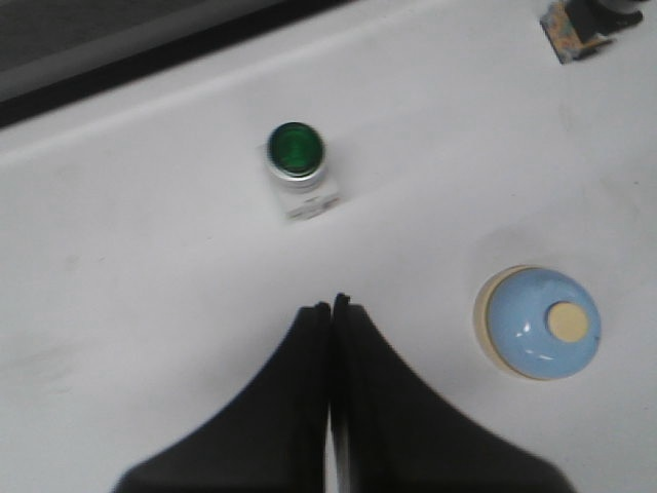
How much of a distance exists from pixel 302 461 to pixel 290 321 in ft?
0.719

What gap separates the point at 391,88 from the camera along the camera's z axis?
31.2 cm

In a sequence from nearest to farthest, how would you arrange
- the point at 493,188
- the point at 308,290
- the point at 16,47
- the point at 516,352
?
the point at 16,47, the point at 516,352, the point at 308,290, the point at 493,188

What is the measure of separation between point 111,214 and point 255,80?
0.114m

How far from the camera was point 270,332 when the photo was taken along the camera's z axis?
27.8cm

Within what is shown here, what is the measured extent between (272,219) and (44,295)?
12.7 cm

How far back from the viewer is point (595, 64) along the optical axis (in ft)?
1.071

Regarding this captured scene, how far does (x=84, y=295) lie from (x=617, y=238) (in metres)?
0.309

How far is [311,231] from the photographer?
0.291 metres

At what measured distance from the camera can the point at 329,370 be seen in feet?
0.350

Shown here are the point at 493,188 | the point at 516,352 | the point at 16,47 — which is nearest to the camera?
the point at 16,47

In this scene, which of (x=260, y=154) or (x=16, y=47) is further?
(x=260, y=154)

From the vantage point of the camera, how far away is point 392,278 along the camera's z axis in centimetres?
29.0

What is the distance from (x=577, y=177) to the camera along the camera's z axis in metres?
0.312

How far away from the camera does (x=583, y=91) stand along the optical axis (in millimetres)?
322

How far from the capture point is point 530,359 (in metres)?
0.255

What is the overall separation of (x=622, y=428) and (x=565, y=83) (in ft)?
0.682

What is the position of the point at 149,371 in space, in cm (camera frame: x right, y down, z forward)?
(-9.6, 7.8, 26.9)

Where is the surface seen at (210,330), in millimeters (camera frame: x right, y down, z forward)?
(-65, 58, 275)

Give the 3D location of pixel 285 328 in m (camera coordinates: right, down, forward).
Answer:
(-0.024, 0.058, 0.279)

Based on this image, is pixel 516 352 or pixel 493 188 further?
pixel 493 188

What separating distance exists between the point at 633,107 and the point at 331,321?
298 millimetres

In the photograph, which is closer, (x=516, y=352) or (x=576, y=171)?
(x=516, y=352)
